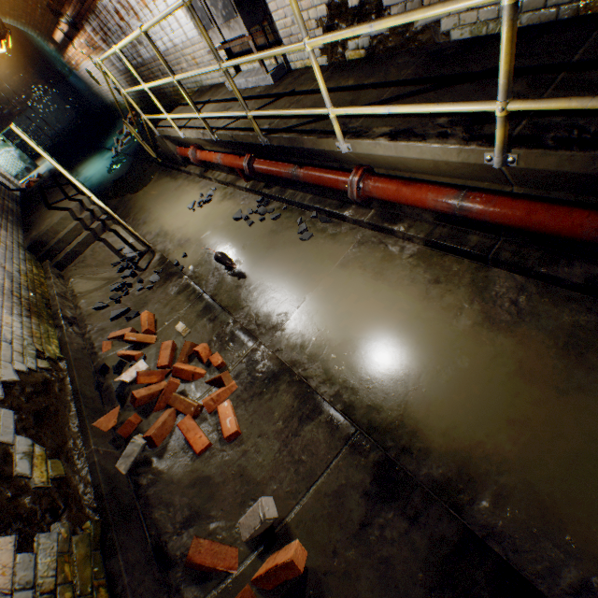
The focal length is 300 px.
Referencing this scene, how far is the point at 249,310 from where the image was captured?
3.34m

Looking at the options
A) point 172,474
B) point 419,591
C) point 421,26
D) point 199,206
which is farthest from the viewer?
point 199,206

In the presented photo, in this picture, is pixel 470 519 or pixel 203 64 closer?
pixel 470 519

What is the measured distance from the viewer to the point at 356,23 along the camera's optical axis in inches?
123

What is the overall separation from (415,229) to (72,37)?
12.4 metres

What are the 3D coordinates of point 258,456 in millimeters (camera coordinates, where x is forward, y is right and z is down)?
(2174, -296, 1145)

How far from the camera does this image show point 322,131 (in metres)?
2.79

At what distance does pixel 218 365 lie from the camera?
278 centimetres

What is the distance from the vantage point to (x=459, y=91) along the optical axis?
2209mm

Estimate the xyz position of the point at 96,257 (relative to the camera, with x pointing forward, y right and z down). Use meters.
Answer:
(5.11, -3.45, -0.71)

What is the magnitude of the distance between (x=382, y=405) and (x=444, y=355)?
22.8 inches

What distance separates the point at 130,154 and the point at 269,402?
34.0 feet

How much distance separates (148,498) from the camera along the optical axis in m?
2.04

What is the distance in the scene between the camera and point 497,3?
90.7 inches

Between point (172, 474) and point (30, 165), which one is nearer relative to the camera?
point (172, 474)

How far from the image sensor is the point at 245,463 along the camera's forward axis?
2.17 meters

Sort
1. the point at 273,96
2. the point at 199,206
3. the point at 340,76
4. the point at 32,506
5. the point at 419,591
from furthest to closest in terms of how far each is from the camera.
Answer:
the point at 199,206 > the point at 273,96 > the point at 340,76 > the point at 32,506 > the point at 419,591

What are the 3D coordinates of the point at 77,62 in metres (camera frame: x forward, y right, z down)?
(10.78, -8.00, -8.54)

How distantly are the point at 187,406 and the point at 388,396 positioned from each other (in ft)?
5.40

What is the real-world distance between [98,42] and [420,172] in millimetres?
10333

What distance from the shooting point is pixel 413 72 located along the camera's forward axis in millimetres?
2668

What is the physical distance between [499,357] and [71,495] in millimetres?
2904

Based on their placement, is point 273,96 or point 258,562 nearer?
point 258,562
